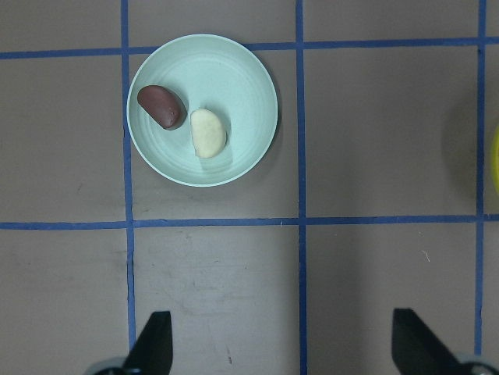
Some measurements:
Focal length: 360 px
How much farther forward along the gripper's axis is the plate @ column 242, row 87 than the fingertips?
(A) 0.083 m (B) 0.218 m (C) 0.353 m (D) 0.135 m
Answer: C
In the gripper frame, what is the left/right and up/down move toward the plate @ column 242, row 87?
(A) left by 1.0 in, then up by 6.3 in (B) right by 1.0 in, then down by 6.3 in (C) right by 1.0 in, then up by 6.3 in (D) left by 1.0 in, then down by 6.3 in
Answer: A
